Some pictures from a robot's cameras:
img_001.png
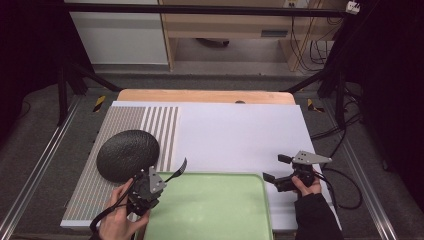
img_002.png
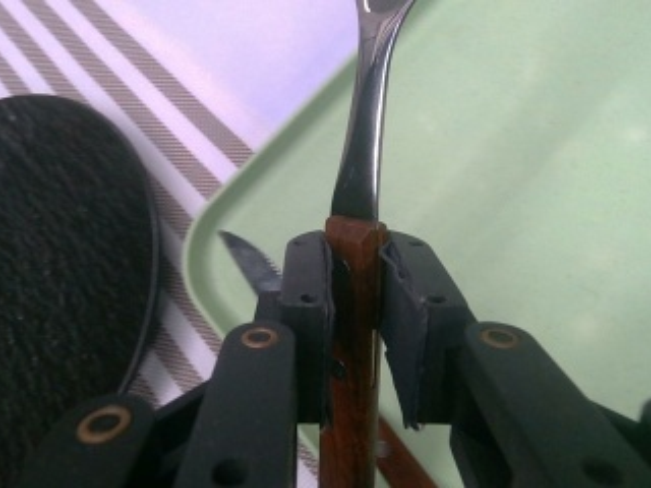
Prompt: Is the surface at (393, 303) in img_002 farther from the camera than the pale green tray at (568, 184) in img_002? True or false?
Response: False.

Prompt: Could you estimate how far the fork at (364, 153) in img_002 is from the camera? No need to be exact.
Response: 10 centimeters.

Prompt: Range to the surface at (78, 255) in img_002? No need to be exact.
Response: 22 centimeters.

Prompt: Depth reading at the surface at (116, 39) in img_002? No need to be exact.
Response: 26 centimeters.

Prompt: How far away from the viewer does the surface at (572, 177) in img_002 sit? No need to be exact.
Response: 18 centimeters.

